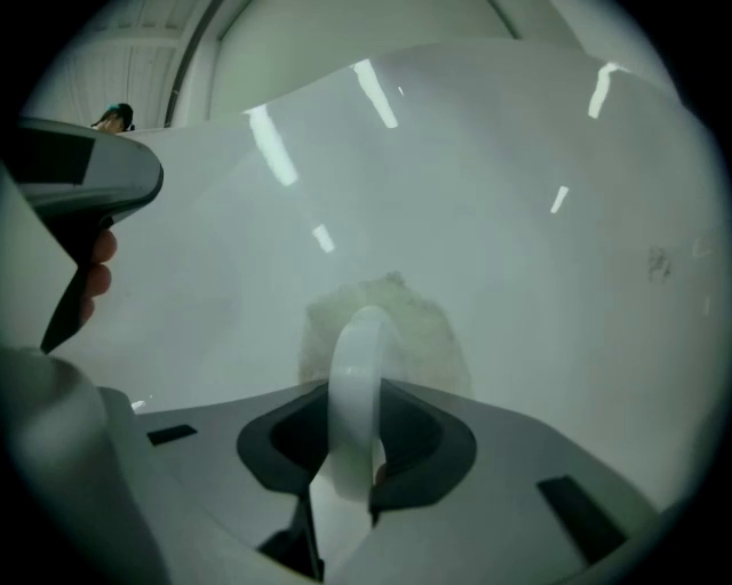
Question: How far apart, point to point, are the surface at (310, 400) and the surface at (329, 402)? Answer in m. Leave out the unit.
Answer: 0.017

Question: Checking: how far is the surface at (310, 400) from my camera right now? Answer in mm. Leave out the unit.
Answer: 75

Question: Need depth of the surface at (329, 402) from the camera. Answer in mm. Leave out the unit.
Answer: 88

